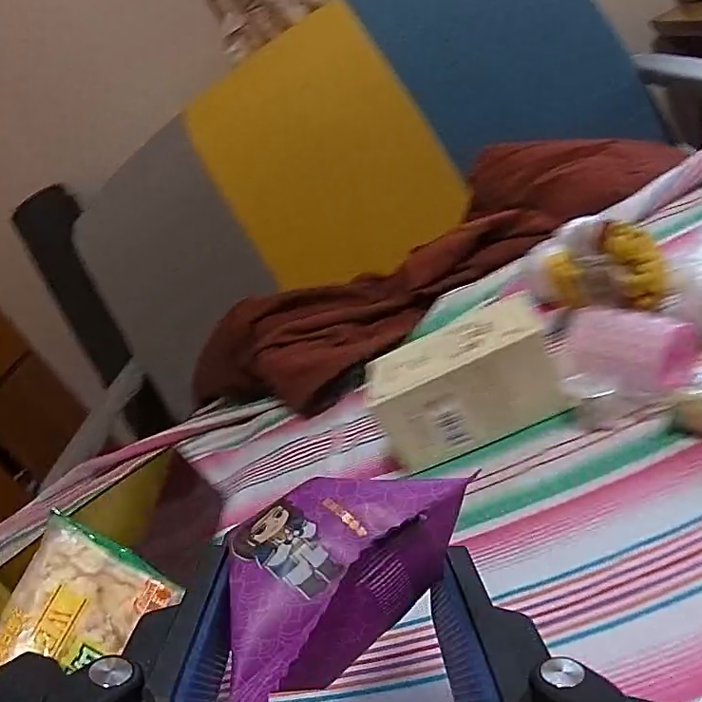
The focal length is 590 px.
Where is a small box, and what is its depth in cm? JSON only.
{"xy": [476, 381], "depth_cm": 28.3}
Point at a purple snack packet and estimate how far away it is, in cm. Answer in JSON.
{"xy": [333, 561], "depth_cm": 9.7}
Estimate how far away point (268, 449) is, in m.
0.44
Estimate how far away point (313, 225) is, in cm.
99.0
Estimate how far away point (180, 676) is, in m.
0.08
